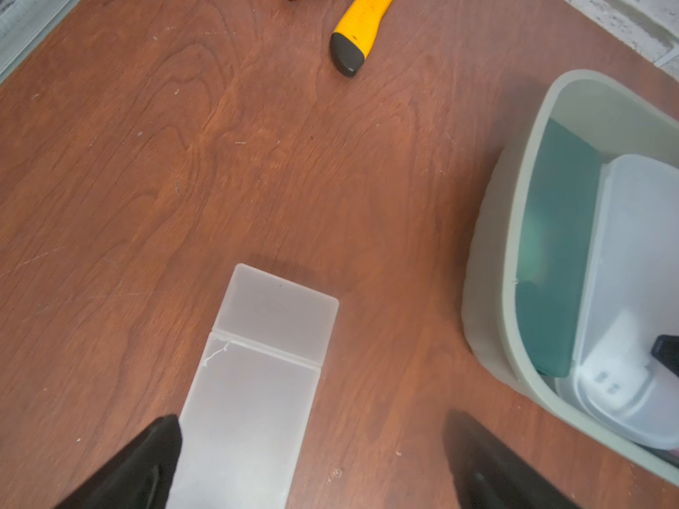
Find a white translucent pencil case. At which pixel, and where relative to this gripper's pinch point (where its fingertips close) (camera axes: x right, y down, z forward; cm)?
[646,272], offset (27.3, -3.7, 17.8)

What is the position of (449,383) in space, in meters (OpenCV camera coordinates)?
(0.082, 0.092, 0.223)

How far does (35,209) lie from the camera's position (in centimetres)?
16.9

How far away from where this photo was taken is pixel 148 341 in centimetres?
17.1

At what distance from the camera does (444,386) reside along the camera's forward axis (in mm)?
222

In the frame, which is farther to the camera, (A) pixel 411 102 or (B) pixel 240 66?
(A) pixel 411 102

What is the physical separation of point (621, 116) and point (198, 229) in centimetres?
35.2

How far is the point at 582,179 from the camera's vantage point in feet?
0.88

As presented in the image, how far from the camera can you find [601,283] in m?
0.25

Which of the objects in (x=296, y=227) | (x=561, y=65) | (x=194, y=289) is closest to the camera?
(x=194, y=289)

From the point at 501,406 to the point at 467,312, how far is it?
0.262 ft

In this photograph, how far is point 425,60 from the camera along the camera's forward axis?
0.961 feet

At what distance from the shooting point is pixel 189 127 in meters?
0.21

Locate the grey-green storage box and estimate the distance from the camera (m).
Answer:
(499, 246), 0.193 m

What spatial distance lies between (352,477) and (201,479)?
0.315ft

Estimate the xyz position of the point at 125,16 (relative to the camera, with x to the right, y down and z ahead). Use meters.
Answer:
(-0.170, -0.177, 0.215)

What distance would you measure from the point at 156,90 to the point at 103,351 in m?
0.18

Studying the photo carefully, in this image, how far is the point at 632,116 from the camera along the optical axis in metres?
0.26

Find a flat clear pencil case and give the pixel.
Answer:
(262, 374)

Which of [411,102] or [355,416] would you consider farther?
[411,102]
